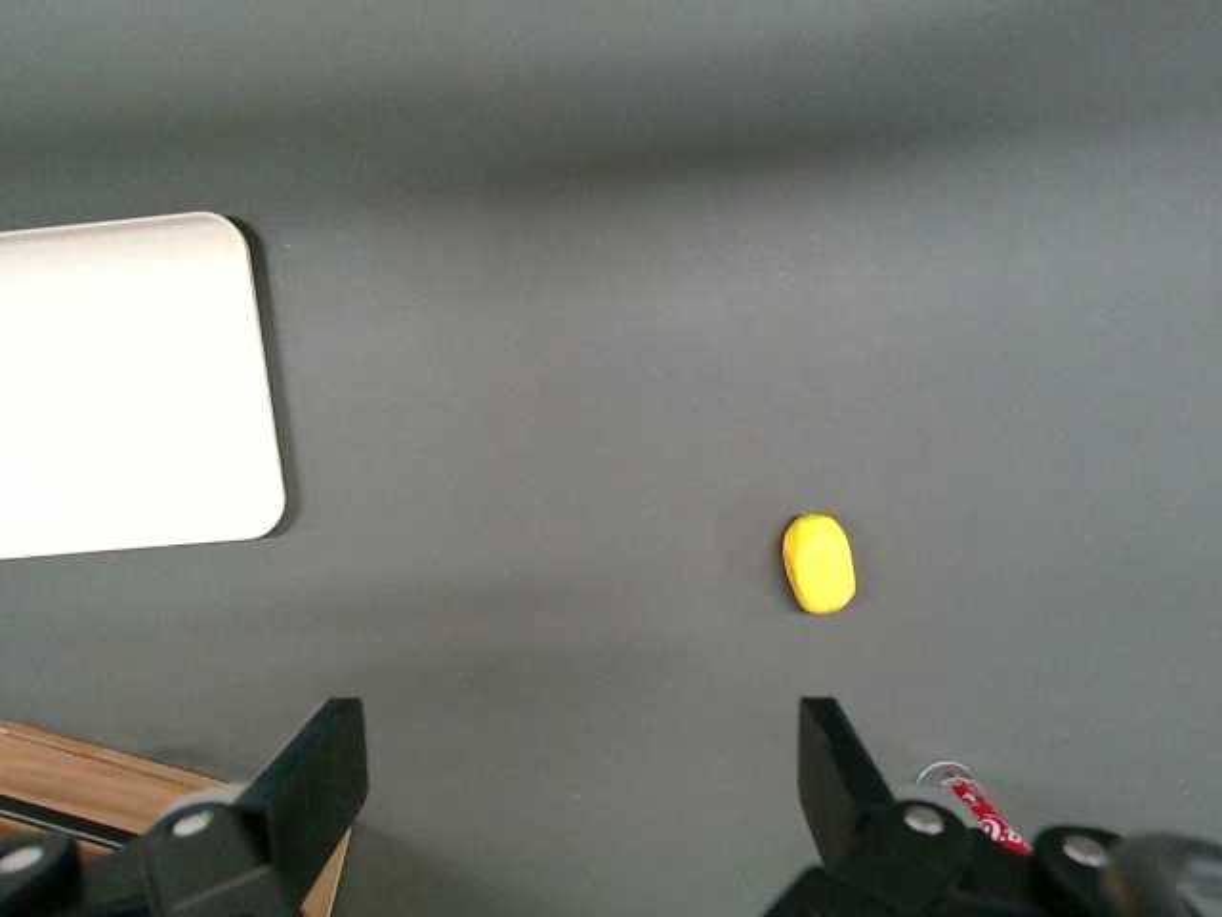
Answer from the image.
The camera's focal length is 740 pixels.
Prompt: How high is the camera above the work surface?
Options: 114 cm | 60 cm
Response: 60 cm

